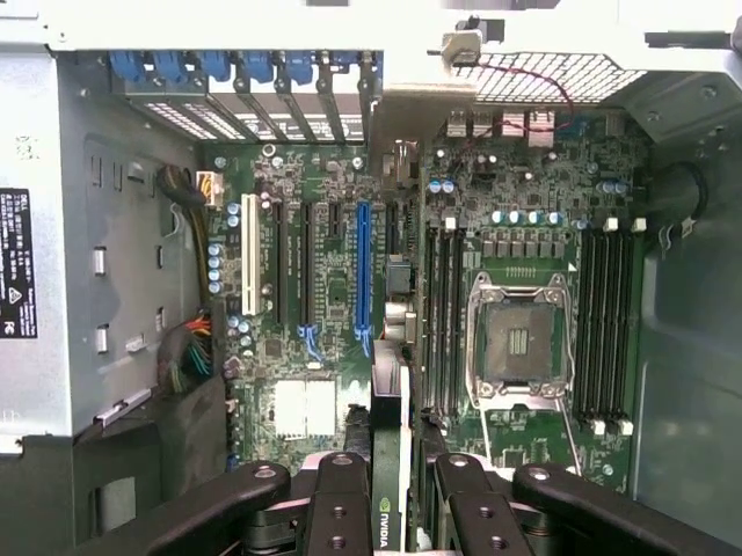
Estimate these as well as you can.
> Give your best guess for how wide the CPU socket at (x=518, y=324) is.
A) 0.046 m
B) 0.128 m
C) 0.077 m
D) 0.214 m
C
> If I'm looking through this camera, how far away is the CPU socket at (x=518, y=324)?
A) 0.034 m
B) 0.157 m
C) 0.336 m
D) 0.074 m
C
